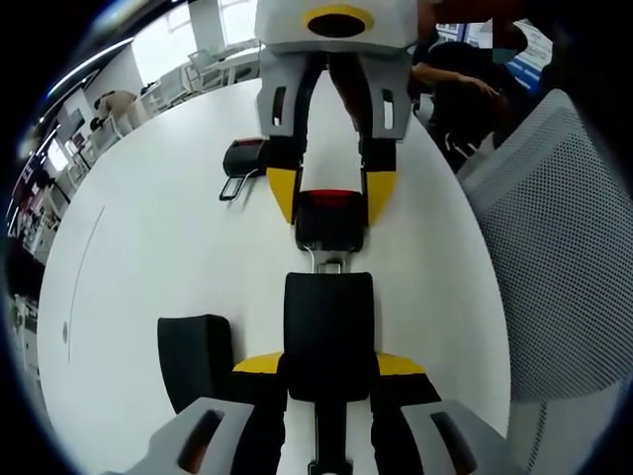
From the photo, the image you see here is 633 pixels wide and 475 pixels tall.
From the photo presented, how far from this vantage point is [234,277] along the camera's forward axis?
0.496 ft

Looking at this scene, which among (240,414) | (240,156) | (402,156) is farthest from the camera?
(402,156)

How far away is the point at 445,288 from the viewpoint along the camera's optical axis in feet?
0.477

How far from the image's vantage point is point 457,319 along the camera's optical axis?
0.134 meters

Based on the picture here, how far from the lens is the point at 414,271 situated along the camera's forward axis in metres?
0.152

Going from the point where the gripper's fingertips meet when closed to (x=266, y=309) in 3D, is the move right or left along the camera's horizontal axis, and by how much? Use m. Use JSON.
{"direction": "left", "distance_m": 0.046}

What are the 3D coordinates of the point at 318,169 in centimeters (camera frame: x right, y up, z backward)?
(-0.8, 8.4, -20.1)

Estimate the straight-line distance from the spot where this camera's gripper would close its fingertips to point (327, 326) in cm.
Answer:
2.4

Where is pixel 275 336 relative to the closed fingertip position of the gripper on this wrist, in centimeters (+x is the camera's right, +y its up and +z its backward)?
(-3.8, 0.2, -1.7)

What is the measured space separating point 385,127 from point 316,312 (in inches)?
4.94

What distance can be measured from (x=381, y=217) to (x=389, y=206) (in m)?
0.016

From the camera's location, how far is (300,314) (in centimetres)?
10.7

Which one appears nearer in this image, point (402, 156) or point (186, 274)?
point (186, 274)

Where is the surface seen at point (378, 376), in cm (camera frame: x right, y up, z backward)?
(2.3, -5.4, -7.9)

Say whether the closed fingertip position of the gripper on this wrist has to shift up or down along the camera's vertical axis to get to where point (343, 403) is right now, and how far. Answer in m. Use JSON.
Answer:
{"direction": "down", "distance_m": 0.024}

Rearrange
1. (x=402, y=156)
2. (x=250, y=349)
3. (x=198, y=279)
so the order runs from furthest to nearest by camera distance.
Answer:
1. (x=402, y=156)
2. (x=198, y=279)
3. (x=250, y=349)

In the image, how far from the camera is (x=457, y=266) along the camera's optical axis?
0.502ft

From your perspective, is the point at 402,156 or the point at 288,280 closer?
the point at 288,280

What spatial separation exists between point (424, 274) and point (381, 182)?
77 millimetres

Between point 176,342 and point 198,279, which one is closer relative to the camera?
point 176,342

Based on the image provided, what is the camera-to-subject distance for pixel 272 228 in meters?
0.171

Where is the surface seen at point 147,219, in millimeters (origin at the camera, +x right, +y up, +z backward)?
(-215, 41, -182)

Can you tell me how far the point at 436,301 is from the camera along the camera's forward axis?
141 millimetres

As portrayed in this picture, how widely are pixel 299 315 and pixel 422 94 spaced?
3.374 ft

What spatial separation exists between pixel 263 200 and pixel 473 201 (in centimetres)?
22.6

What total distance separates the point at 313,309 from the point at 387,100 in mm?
140

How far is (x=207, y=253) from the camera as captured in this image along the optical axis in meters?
0.161
